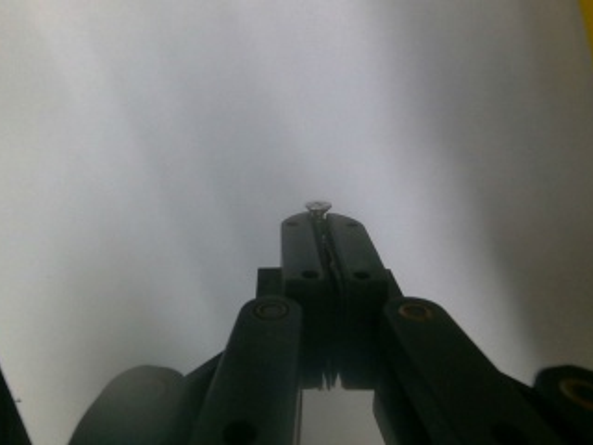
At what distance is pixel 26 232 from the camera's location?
0.178 metres

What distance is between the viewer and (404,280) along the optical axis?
168mm

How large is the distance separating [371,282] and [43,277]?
0.167 metres

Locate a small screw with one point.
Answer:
[315, 206]

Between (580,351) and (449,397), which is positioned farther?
(580,351)

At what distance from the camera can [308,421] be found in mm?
179

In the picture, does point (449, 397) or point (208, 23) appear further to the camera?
point (208, 23)

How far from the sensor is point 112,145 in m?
0.171

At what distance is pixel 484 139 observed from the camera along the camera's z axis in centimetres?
15.9

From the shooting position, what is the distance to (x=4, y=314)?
185 mm

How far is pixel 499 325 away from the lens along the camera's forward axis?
16.7cm

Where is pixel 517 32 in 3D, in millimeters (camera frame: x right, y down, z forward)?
(83, -71, 152)

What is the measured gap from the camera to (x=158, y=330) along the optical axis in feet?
0.590

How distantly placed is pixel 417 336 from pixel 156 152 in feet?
0.458

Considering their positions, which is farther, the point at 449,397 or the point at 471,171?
the point at 471,171

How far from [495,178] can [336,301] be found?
0.110 metres

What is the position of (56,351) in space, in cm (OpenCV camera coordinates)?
(-11.3, 6.1, 18.5)
